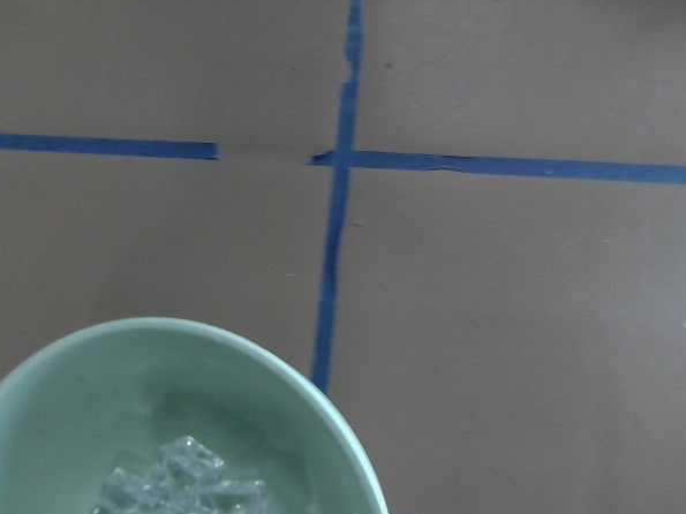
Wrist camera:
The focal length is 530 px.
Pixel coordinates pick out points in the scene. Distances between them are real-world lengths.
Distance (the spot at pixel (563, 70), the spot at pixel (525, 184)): 7.1cm
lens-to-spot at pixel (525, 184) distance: 29.3cm
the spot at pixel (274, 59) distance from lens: 31.5cm
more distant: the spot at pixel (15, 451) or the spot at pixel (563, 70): The spot at pixel (563, 70)
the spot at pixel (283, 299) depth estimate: 29.3cm
